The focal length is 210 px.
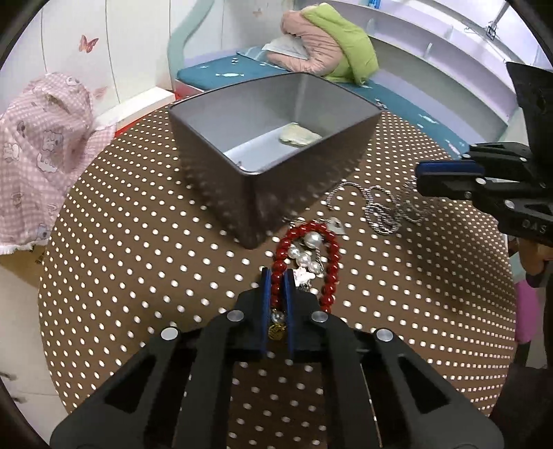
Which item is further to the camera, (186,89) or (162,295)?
(186,89)

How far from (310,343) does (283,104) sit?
0.671ft

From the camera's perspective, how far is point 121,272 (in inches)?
4.60

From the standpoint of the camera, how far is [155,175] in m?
0.167

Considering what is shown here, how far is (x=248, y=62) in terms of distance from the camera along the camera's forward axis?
114.1 centimetres

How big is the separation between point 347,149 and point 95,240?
0.209 metres

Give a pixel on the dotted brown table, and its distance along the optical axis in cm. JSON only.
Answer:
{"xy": [138, 241], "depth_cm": 13.2}

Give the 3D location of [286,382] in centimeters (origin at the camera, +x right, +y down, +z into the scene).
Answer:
(0.5, 9.1, 9.4)

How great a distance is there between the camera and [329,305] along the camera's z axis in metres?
0.120

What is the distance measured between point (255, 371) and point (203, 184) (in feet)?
0.400

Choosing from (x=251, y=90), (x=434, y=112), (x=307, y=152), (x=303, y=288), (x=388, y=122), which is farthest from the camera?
(x=434, y=112)

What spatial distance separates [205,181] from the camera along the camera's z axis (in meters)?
0.129

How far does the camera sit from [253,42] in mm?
1226

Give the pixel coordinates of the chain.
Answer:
[386, 214]

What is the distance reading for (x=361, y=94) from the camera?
1032 mm

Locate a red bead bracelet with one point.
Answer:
[331,255]

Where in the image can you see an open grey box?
[249,172]

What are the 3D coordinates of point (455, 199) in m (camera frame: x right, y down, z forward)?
(0.119, -0.015, 0.104)

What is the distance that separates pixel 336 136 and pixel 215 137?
10.4 cm

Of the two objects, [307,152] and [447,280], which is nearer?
[307,152]

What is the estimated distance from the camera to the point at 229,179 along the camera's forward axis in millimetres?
97
